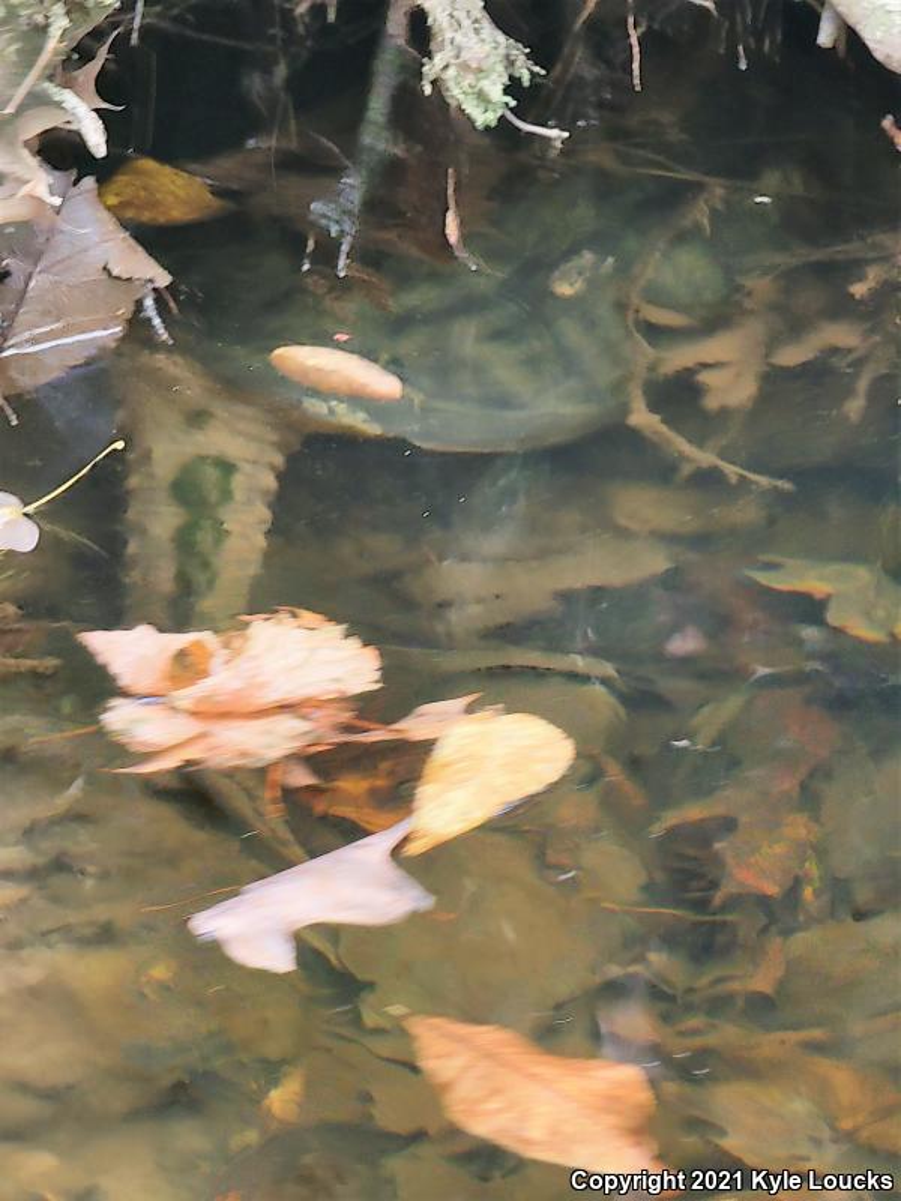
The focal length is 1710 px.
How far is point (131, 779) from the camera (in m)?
0.60
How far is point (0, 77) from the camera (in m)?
0.74
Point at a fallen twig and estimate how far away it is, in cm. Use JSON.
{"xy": [647, 356], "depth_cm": 78.4}
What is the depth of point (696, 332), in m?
0.79
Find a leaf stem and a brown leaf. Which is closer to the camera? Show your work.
Leaf stem: at (74, 478), depth: about 71.4 cm
Brown leaf: at (538, 1098), depth: about 53.8 cm
Compare the depths: 53.8 < 71.4
Answer: brown leaf
